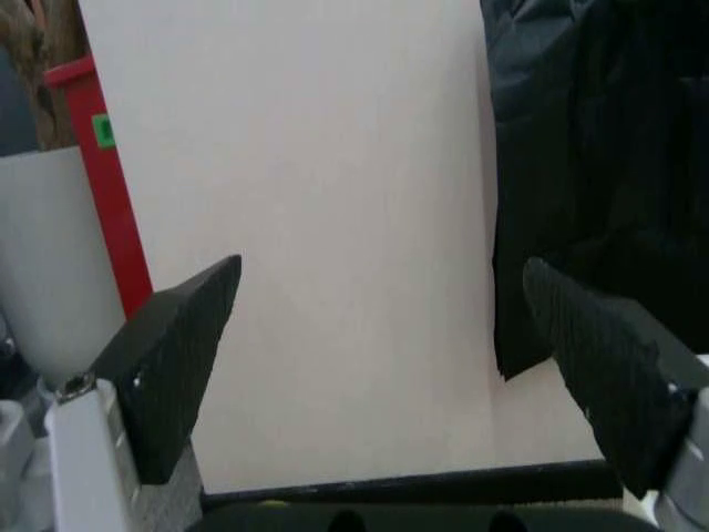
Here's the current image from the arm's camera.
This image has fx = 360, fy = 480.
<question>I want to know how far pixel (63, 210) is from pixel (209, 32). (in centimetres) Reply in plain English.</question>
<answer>Somewhere around 47.8 centimetres.</answer>
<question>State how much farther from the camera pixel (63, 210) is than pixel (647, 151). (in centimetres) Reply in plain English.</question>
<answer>Something like 28.3 centimetres.</answer>
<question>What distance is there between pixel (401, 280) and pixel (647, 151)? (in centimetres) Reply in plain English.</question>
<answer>The distance is about 29.4 centimetres.</answer>
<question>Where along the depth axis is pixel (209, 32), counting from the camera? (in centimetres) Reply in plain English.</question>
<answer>41.8 centimetres or so.</answer>
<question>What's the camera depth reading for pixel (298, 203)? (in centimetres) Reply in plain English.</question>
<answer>46.4 centimetres or so.</answer>
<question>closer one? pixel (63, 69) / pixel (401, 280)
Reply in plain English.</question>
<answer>Pixel (401, 280) is nearer the lens.</answer>
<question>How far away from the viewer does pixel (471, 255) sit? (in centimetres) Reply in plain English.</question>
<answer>I'd say 47.0 centimetres.</answer>
